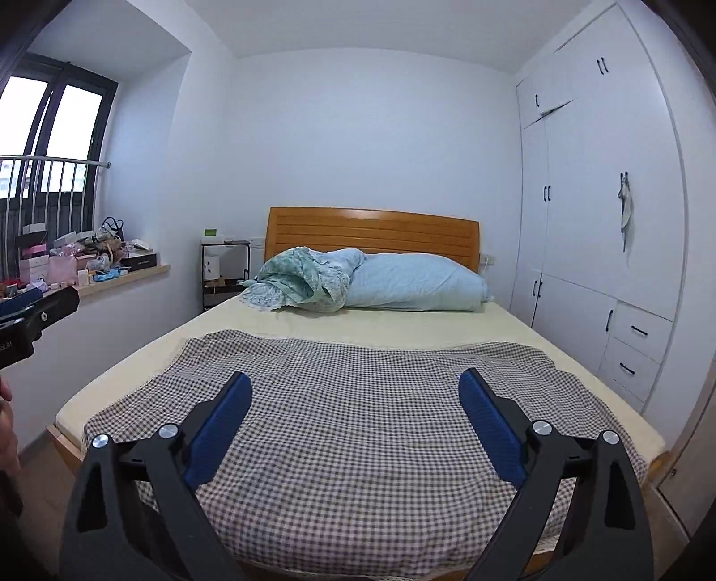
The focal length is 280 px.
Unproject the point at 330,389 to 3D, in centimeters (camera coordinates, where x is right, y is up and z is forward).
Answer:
(-7.4, -25.7, 72.8)

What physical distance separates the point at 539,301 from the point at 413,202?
1.306 metres

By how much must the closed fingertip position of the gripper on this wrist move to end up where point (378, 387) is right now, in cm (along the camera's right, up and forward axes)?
(6.0, -22.7, 63.6)

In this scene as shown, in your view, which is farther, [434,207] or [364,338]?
[434,207]

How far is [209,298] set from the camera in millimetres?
2007

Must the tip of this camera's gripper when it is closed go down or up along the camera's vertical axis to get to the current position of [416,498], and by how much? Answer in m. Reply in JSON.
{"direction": "down", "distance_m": 0.318}

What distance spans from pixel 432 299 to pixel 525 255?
123.3cm

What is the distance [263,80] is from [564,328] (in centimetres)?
322.4

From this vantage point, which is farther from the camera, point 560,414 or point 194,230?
point 194,230

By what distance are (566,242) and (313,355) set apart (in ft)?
5.871

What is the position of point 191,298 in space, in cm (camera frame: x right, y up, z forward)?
(-134.7, -1.9, 195.0)

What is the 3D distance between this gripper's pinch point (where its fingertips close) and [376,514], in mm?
385

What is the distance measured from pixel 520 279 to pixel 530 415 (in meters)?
1.905

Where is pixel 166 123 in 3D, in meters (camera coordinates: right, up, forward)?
(-1.342, 1.218, 1.293)

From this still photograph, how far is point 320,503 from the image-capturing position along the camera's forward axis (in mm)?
358

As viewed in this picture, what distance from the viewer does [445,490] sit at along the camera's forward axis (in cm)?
39.7

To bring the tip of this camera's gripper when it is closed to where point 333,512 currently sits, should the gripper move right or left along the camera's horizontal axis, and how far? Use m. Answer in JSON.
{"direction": "left", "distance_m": 0.040}

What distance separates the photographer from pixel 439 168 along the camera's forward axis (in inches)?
81.74

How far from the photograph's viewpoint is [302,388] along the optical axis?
720 mm

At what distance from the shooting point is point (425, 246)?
2.144 meters

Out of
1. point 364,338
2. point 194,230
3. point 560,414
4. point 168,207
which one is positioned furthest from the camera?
point 194,230

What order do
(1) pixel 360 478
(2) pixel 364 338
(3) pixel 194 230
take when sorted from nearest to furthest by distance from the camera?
1. (1) pixel 360 478
2. (2) pixel 364 338
3. (3) pixel 194 230

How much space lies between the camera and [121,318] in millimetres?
1204

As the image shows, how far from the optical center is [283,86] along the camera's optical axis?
1.906 m

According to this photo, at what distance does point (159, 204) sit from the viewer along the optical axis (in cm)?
142.9

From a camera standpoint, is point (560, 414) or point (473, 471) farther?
point (560, 414)

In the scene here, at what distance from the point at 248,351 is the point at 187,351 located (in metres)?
0.218
